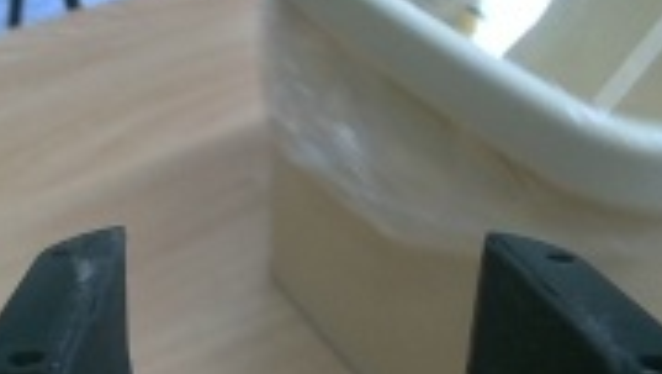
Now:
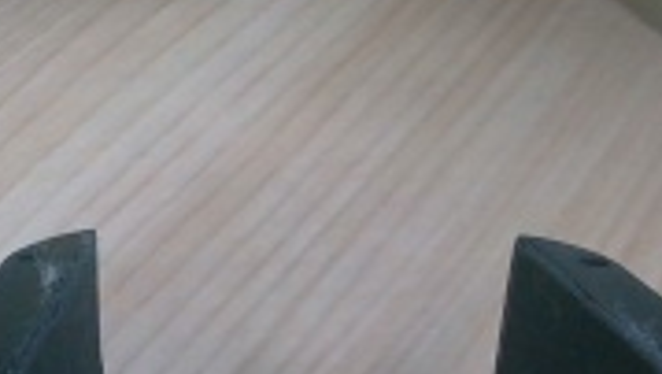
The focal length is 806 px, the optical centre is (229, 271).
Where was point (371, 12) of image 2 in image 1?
out of view
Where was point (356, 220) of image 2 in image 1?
out of view
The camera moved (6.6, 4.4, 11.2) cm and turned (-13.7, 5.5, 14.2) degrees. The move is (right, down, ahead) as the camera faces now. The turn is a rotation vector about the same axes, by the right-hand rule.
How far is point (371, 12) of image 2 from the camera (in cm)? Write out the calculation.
Same point in image 1: out of view, so can't triangulate
Depth ≈ 16.5 cm
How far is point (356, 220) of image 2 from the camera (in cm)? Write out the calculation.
Same point in image 1: out of view, so can't triangulate
Depth ≈ 14.1 cm
